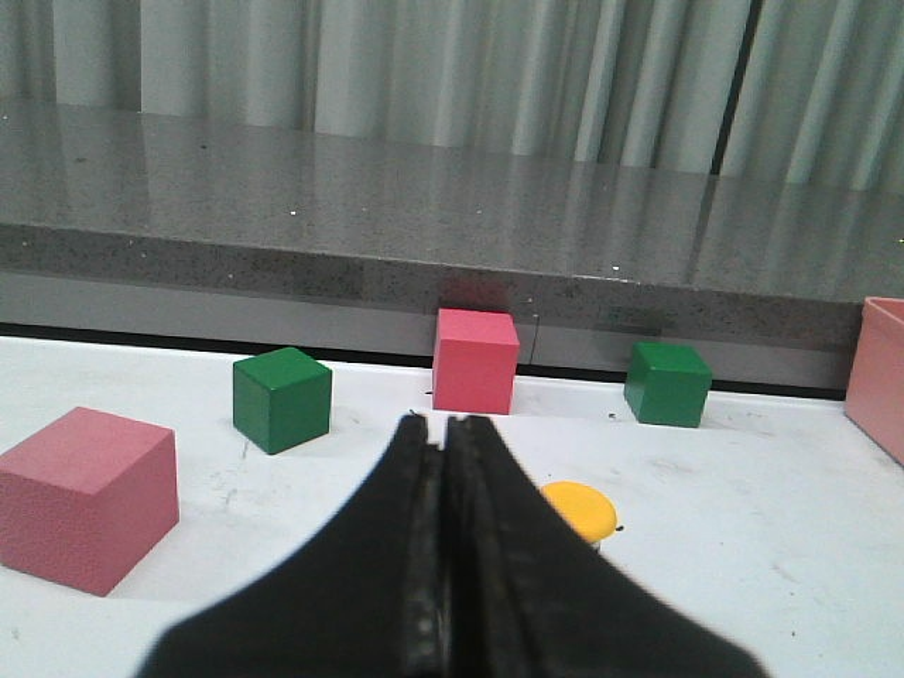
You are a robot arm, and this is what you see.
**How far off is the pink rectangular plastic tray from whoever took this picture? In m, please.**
0.554 meters

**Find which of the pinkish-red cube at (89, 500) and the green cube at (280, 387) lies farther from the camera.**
the green cube

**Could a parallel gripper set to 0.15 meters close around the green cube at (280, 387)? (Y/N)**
Y

